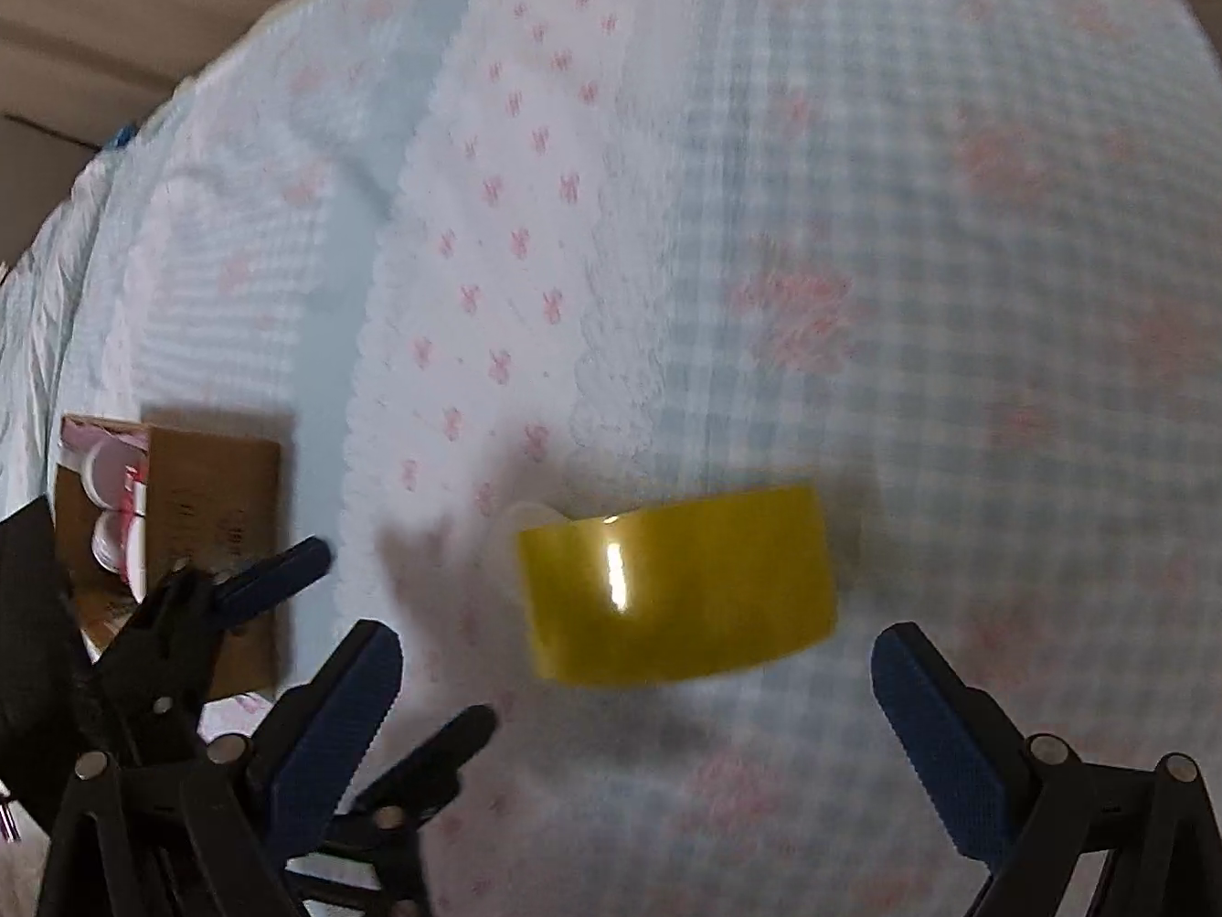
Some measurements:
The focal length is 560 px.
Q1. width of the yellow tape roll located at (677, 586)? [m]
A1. Close to 0.040 m.

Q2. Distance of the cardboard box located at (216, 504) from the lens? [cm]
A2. Its depth is about 24.7 cm.

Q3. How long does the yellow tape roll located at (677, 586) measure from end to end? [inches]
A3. 3.2 in or so.

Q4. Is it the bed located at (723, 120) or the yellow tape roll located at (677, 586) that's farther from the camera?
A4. The bed is farther.

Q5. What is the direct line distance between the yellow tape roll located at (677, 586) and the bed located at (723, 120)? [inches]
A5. Roughly 7.5 in in a straight line.

